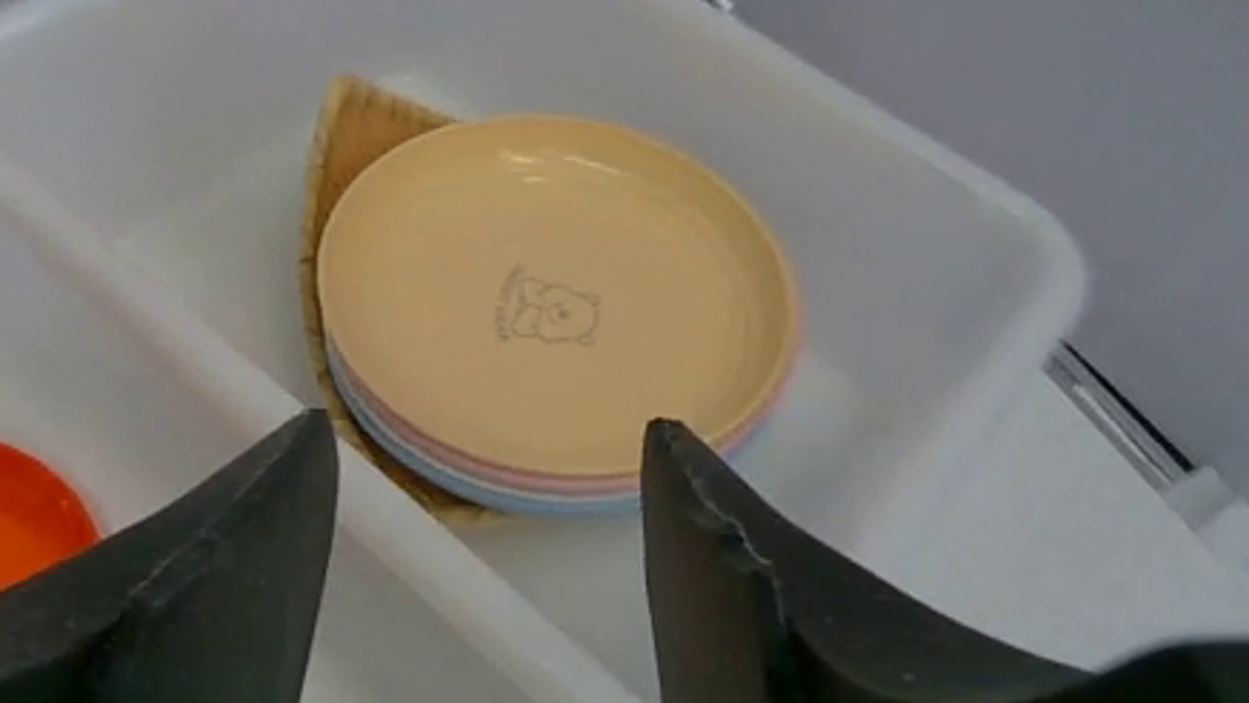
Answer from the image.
In reality, the cream plate at column 541, row 284 is 19.6 cm wide.
